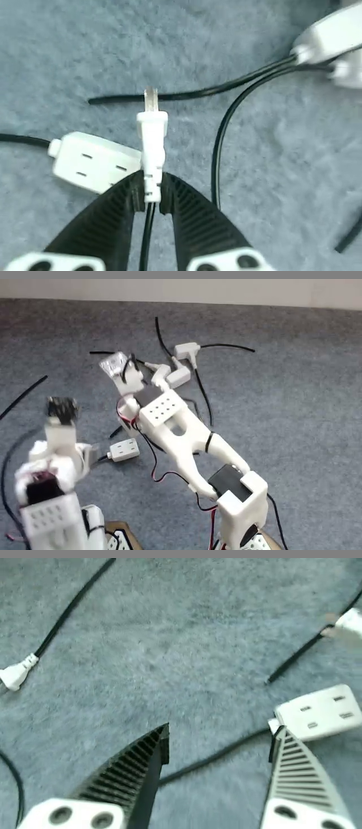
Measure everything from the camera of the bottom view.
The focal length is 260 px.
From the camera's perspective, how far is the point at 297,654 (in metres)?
0.20

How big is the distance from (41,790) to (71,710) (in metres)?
0.07

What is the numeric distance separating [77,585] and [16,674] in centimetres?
10.1

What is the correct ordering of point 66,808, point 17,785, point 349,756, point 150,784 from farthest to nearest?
point 17,785 → point 349,756 → point 150,784 → point 66,808

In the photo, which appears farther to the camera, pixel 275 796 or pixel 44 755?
pixel 44 755

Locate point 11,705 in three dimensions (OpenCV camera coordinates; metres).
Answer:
(-0.156, 0.013, 0.244)

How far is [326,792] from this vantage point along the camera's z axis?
0.274 ft

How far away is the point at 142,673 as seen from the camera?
0.717 feet

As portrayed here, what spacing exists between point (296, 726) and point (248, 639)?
0.258ft

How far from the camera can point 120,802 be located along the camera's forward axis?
0.08 m

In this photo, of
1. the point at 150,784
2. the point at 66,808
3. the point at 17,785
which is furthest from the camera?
the point at 17,785

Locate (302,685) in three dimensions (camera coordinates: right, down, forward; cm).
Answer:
(9.5, -0.4, 19.5)

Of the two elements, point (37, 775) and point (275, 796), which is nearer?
point (275, 796)

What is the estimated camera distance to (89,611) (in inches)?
9.43

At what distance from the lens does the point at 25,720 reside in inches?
9.33

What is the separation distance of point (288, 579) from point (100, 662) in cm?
17.1

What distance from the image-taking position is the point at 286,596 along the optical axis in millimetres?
207

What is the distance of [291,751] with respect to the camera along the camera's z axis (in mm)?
107

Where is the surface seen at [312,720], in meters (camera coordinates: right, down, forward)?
(0.087, 0.019, 0.165)

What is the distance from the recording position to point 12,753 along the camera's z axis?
0.775 feet

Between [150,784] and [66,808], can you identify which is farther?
[150,784]

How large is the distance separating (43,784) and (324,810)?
0.22 metres

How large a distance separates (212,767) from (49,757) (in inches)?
5.52
